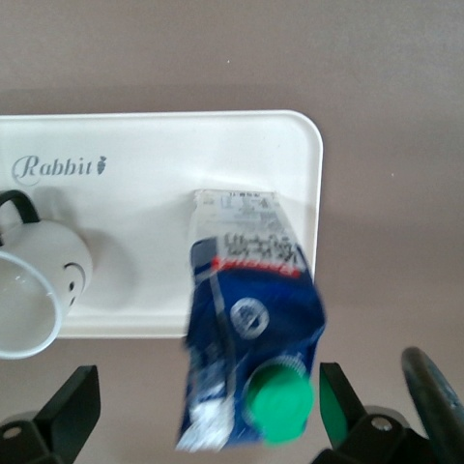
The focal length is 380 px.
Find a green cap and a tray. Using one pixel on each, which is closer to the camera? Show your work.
Green cap: pixel (280, 393), depth ≈ 14.9 cm
Tray: pixel (117, 178), depth ≈ 33.3 cm
Comparison: 14.9 < 33.3
Closer to the camera: green cap
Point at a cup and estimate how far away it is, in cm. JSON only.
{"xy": [5, 294], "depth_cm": 32.6}
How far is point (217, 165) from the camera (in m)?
0.328
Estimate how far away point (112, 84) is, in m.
0.309
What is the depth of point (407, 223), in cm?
35.2
